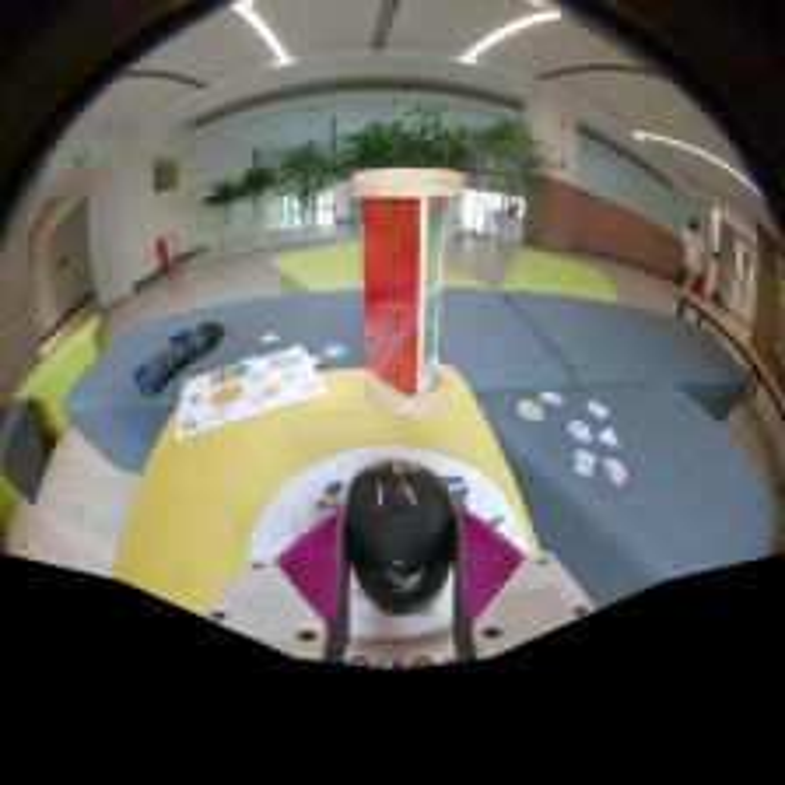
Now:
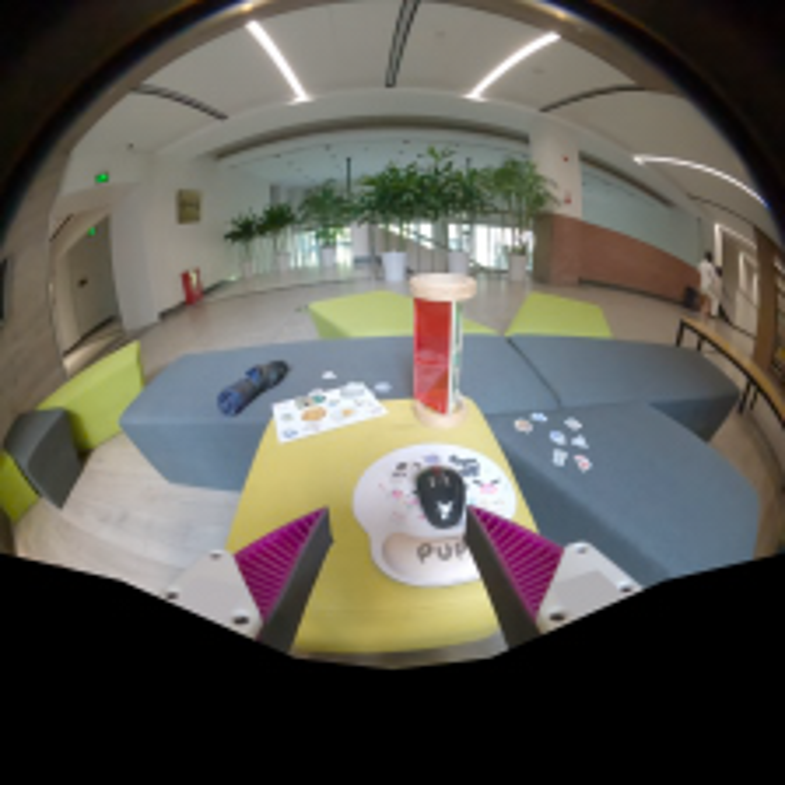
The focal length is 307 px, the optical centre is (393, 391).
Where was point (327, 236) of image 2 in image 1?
[308, 197]
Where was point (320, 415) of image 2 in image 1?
[235, 395]
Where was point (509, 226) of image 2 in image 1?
[500, 190]
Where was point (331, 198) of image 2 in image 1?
[313, 158]
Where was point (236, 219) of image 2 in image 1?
[215, 183]
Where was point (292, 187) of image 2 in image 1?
[275, 151]
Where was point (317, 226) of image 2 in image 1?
[298, 187]
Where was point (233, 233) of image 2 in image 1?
[211, 197]
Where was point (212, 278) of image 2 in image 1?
[188, 244]
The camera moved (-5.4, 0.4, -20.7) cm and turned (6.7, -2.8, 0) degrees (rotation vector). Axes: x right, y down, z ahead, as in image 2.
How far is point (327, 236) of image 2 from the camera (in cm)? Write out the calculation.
Same point in image 1: (308, 197)
Lens distortion: too large to triangulate
Depth by eye ~ 546.9 cm
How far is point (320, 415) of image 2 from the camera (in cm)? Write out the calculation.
Same point in image 1: (235, 395)
Lens distortion: too large to triangulate
Depth by eye ~ 59.3 cm
